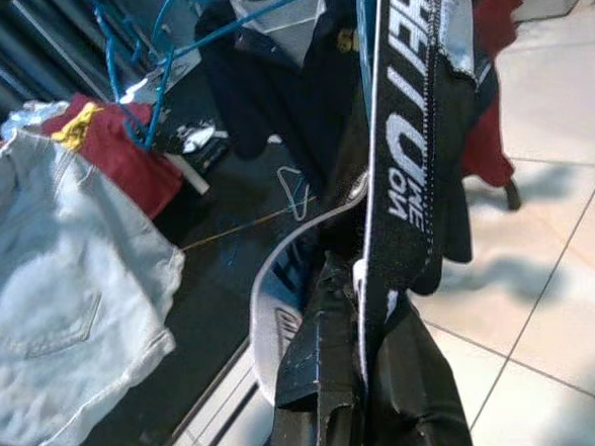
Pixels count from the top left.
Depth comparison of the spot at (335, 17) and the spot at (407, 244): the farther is the spot at (335, 17).
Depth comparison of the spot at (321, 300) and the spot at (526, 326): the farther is the spot at (526, 326).
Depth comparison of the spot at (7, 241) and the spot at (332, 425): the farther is the spot at (7, 241).
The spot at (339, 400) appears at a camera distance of 2.4 in.
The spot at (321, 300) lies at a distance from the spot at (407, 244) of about 0.8 in.
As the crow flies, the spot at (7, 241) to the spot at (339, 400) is 18.4 in.
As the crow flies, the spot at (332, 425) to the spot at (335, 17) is 24.1 in.
